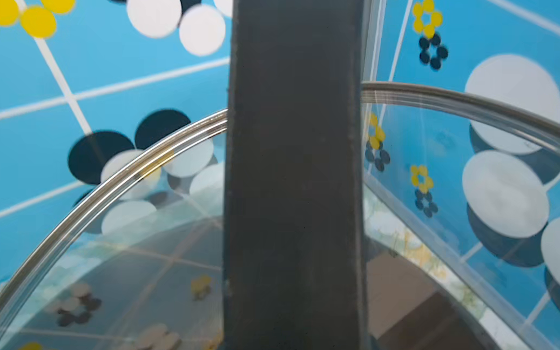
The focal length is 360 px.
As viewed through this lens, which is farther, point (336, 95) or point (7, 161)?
point (7, 161)

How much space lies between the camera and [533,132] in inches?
5.79

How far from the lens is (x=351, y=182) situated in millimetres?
78

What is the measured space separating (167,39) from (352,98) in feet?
0.922

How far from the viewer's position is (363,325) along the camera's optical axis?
73 millimetres

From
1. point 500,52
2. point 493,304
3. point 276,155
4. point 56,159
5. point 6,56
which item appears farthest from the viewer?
point 493,304

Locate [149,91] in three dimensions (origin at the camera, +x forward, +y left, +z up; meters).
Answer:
(0.336, 0.122, 0.075)

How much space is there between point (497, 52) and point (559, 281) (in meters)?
0.192

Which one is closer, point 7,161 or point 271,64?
point 271,64

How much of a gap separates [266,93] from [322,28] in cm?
2.2

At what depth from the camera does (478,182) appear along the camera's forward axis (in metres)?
0.353

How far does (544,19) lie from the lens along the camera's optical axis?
25.3cm

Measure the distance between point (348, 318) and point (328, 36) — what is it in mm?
60

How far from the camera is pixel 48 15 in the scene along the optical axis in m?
0.263

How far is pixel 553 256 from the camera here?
1.029ft

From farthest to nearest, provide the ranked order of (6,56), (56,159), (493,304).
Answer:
(493,304)
(56,159)
(6,56)

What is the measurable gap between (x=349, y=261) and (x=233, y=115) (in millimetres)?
40

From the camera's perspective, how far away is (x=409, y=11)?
35.0 centimetres

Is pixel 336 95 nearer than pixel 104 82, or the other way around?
pixel 336 95

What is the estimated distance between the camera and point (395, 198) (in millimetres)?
468

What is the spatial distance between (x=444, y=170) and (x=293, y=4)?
1.120ft

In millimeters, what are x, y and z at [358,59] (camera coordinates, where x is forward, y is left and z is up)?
(87, -19, 26)

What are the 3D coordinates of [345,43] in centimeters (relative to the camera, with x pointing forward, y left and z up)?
(8.7, -1.6, 3.0)
